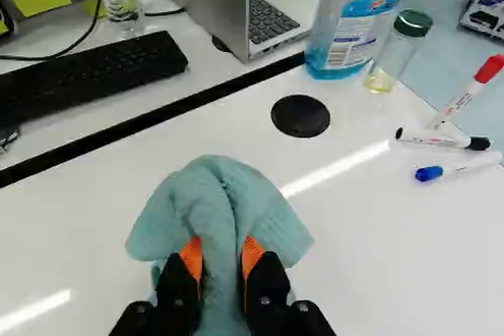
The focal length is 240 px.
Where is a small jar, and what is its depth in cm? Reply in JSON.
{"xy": [398, 50], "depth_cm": 33.0}
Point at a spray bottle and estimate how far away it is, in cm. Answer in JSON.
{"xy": [355, 21], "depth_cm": 32.6}
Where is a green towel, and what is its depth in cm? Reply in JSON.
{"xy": [226, 200], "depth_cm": 14.1}
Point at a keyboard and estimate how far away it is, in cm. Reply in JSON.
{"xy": [59, 88], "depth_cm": 37.6}
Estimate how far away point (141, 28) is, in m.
0.472
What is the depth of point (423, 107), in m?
0.374
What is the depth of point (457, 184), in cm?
31.2
